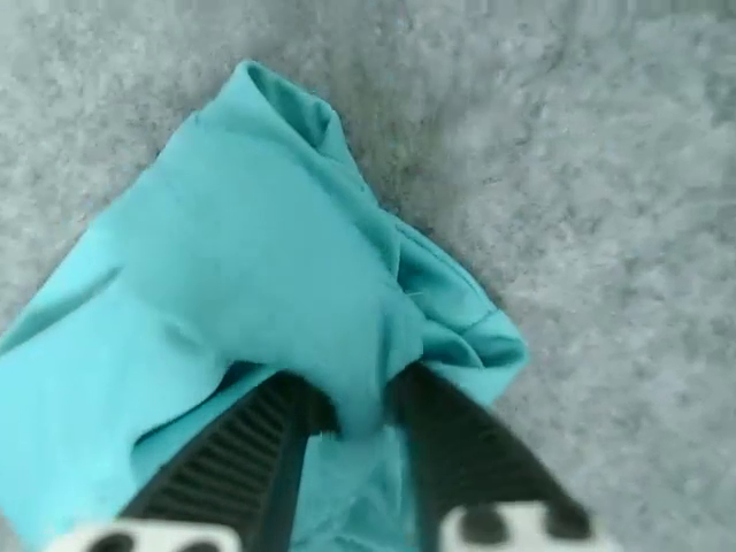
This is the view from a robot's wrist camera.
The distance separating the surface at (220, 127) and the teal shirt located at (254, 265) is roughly 0.038 m.
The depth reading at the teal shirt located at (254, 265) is 0.120 m.
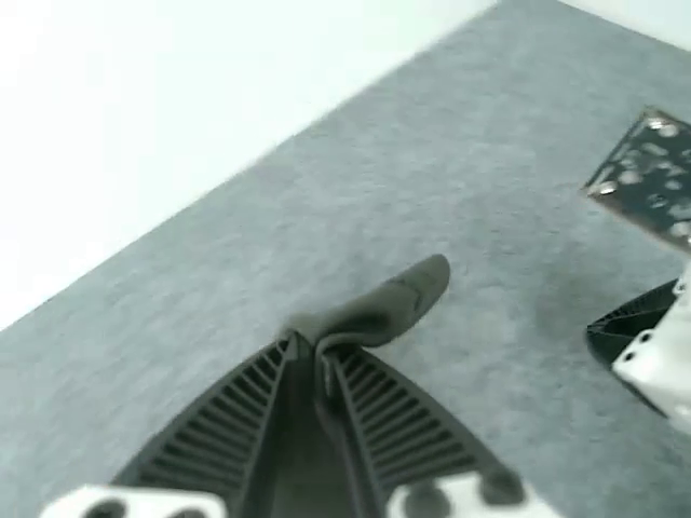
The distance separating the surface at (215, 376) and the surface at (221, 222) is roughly 0.163 m.
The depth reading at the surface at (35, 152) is 0.402 m.
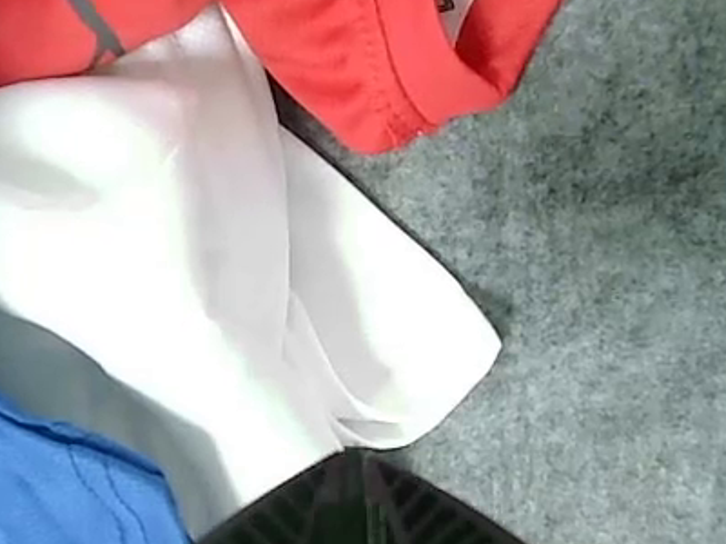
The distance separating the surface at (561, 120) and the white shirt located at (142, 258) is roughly 0.100 m.
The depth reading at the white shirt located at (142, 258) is 0.156 m.
